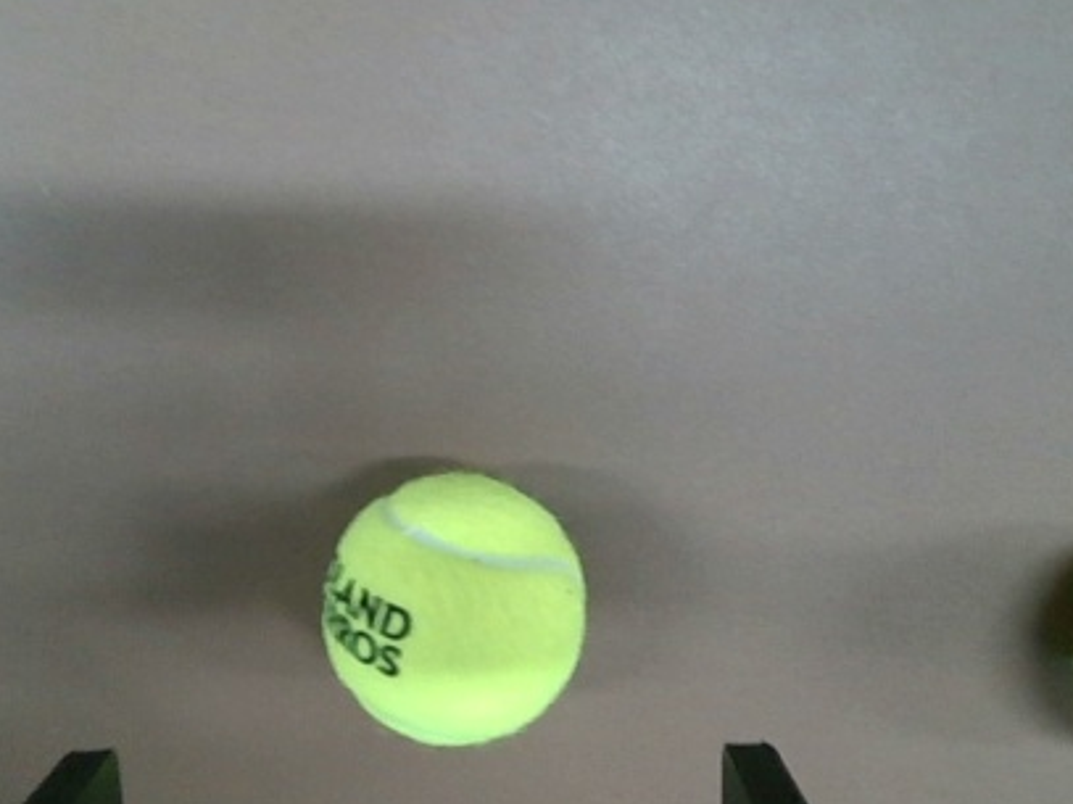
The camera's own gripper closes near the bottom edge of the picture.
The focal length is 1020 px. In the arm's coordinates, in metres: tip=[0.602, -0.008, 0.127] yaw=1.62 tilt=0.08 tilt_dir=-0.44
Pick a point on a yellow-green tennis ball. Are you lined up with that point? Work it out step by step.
Yellow-green tennis ball: at (454, 607)
Going straight down, the gripper lands at: (451, 601)
Error right in the image ≈ 0.001 m
Error up in the image ≈ -0.001 m
Image right, in the arm's axes = (cos(yaw), sin(yaw)) = (cos(1.62), sin(1.62)) = (-0.049, 0.999)
Image up, in the arm's axes = (-sin(yaw), cos(yaw)) = (-0.999, -0.049)
Move = error right × image right + error up × image up = 0.001 × (-0.049, 0.999) + (-0.001) × (-0.999, -0.049) = (0.001, 0.001) m
Target = tip + move = (0.602, -0.008) + (0.001, 0.001) = (0.603, -0.007) m
Distance to move = √(0.001² + 0.001²) = 0.001 m
Lined up (within 0.02 m)? 0.001 < 0.02, so yes
